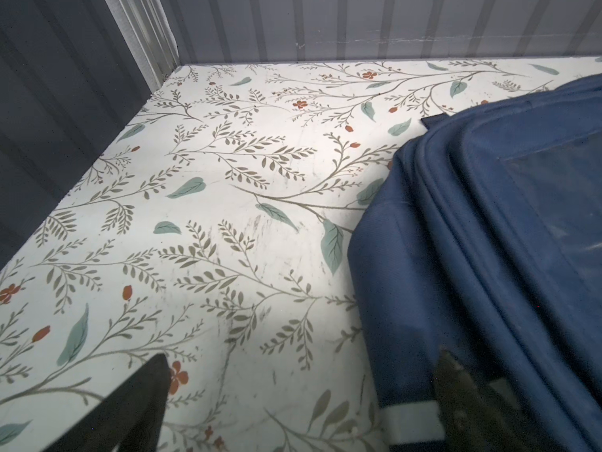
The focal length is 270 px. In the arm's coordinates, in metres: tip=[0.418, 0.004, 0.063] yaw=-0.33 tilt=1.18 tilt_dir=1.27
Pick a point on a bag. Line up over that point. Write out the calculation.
Bag: pixel (515, 249)
Spot straight below the gripper: (306, 394)
Error right in the image ≈ 0.092 m
Error up in the image ≈ 0.037 m
Image right, in the arm's axes = (cos(yaw), sin(yaw)) = (cos(-0.33), sin(-0.33)) = (0.946, -0.324)
Image up, in the arm's axes = (-sin(yaw), cos(yaw)) = (0.324, 0.946)
Move = error right * image right + error up * image up = 0.092 * (0.946, -0.324) + 0.037 * (0.324, 0.946) = (0.099, 0.005) m
Goal = tip + move = (0.418, 0.004) + (0.099, 0.005) = (0.517, 0.009) m
Length of the move = sqrt(0.099^2 + 0.005^2) = 0.099 m
Lined up already (within 0.02 m)? 0.099 >= 0.02, so no
